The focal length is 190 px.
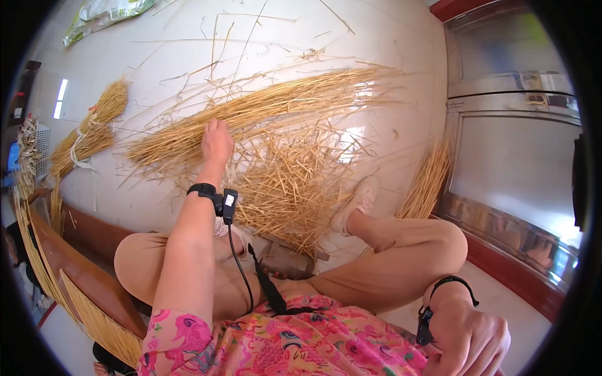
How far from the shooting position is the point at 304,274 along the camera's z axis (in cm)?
50.4

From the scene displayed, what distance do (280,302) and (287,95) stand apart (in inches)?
21.34

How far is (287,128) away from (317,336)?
21.24 inches

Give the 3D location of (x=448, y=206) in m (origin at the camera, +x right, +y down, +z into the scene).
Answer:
(0.639, 0.100, 0.609)

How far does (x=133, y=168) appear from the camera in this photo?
20.70 inches

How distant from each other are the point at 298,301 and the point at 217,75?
0.674 m

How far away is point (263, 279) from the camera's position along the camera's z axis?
40.5cm

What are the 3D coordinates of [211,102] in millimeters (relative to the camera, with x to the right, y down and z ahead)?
(-263, -257, 536)

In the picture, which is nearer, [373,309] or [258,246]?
[373,309]

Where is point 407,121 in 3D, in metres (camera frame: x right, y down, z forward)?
(0.452, -0.244, 0.644)

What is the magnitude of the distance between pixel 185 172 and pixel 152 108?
0.273 meters

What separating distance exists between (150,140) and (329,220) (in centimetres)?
67.5

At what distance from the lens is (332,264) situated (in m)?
0.717

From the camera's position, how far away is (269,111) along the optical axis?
1.782ft

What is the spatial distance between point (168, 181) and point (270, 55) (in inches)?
21.79

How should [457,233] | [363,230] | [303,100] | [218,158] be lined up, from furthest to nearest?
[303,100] > [363,230] > [218,158] > [457,233]

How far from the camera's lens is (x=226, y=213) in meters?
0.347

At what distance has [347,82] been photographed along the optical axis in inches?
22.57

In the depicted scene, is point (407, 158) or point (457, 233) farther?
point (407, 158)

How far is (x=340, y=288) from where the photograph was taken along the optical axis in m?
0.380

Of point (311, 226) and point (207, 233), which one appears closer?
point (207, 233)

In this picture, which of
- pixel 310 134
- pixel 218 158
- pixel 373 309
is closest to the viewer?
pixel 373 309

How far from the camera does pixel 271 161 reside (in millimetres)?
585
